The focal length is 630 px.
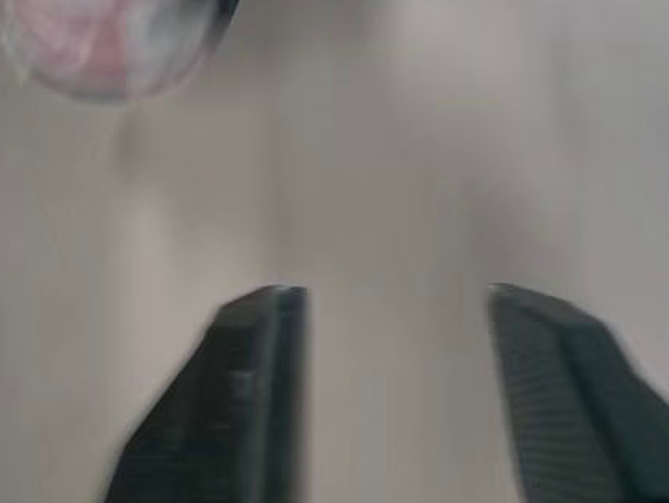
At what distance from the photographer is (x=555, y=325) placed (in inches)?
3.01

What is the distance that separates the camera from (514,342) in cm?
8.8

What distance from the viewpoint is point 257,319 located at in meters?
0.077

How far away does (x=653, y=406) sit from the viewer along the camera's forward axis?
66 mm

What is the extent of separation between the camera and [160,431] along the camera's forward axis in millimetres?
64

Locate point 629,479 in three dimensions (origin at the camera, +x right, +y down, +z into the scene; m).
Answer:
(0.028, 0.021, 0.059)

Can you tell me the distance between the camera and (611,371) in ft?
0.228

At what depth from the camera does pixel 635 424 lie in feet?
0.208

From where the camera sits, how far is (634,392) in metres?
0.067

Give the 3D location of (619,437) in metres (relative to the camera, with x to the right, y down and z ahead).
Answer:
(0.028, 0.018, 0.062)

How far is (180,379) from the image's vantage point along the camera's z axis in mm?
69
